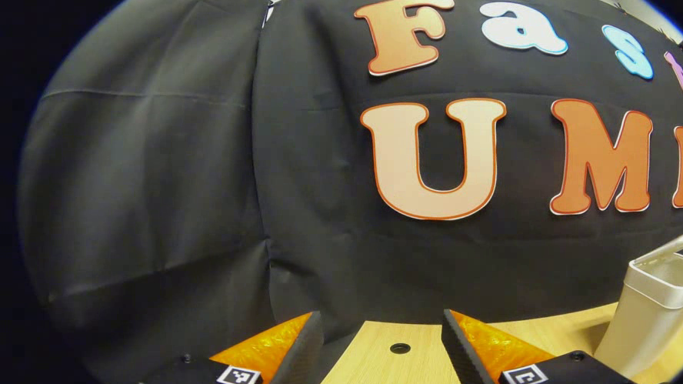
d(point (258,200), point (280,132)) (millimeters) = 187
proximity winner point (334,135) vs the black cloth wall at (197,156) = black cloth wall at (197,156)
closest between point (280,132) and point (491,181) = point (491,181)
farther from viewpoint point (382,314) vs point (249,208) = point (382,314)
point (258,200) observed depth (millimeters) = 551
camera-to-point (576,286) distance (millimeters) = 393
